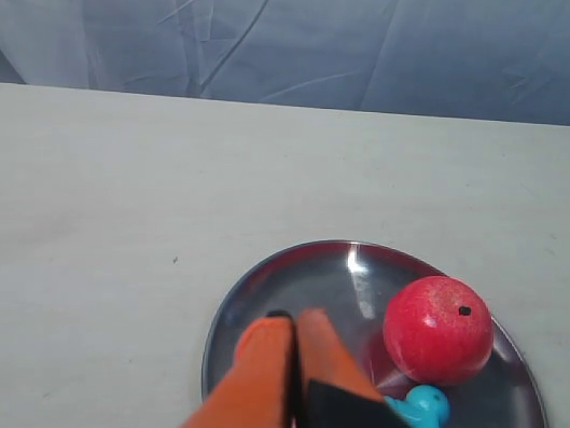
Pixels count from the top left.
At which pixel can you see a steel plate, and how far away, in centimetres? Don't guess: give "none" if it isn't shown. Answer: (320, 280), 44.8 centimeters
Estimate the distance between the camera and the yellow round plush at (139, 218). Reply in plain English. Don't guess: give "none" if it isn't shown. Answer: none
